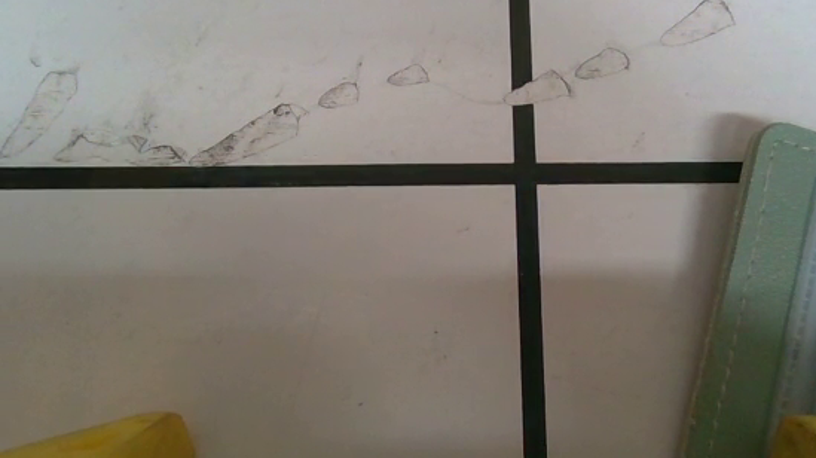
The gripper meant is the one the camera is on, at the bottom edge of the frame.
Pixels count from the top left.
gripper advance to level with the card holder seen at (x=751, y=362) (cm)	0.8
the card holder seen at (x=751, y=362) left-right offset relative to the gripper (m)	0.044 right
